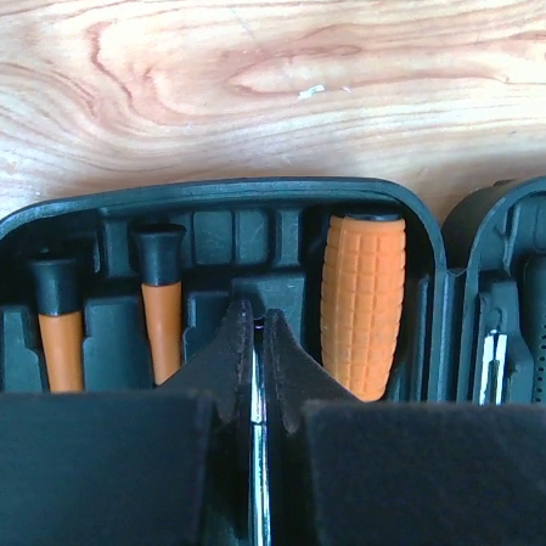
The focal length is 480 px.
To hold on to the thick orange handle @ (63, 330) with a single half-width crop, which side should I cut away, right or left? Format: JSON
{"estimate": "right"}
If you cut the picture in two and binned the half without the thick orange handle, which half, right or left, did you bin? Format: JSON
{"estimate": "right"}
